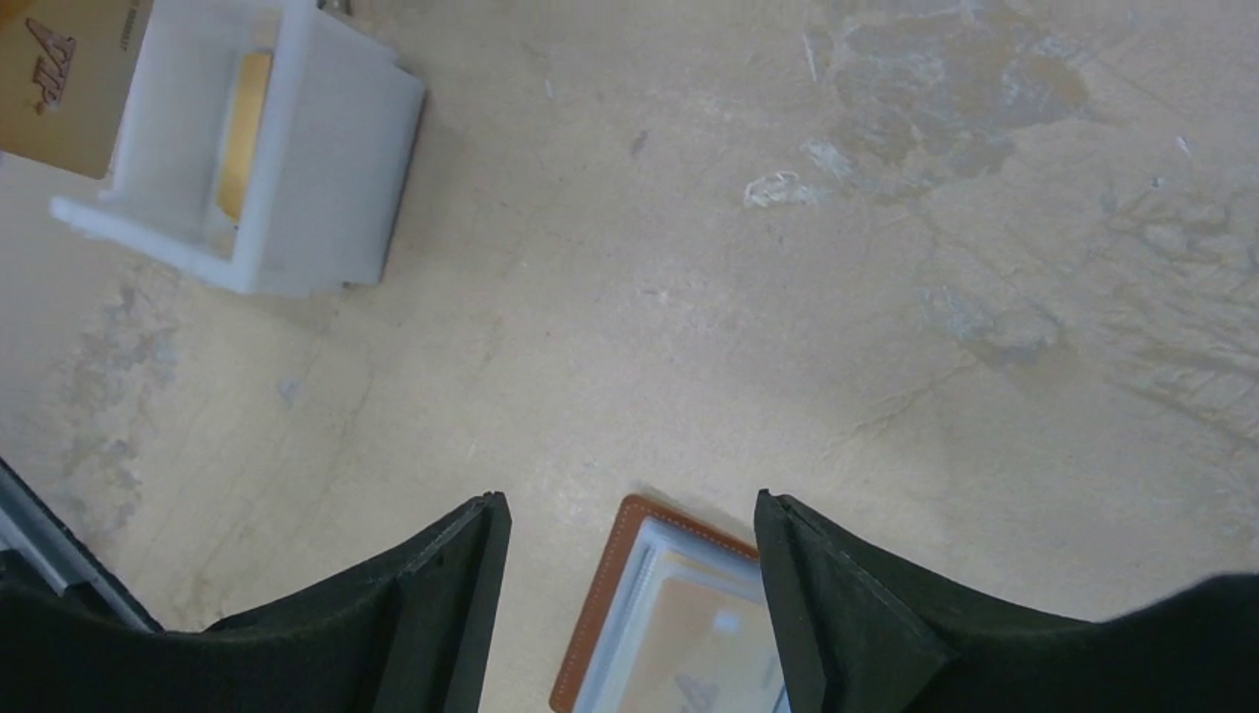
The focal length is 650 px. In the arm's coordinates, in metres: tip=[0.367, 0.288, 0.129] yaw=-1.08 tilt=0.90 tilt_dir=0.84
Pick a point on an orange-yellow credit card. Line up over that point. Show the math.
Orange-yellow credit card: at (72, 40)
Spot straight below the gripper: (750, 438)
Error right in the picture ≈ -0.245 m
Error up in the picture ≈ 0.157 m
Picture right, in the arm's axes = (cos(yaw), sin(yaw)) = (cos(-1.08), sin(-1.08)) = (0.471, -0.882)
Picture up, in the arm's axes = (-sin(yaw), cos(yaw)) = (0.882, 0.471)
Move = error right × picture right + error up × picture up = -0.245 × (0.471, -0.882) + 0.157 × (0.882, 0.471) = (0.023, 0.290) m
New position = tip + move = (0.367, 0.288) + (0.023, 0.290) = (0.390, 0.578) m
Distance to move = √(0.023² + 0.290²) = 0.291 m
Lined up before moving (within 0.02 m)? 0.291 ≥ 0.02, so no
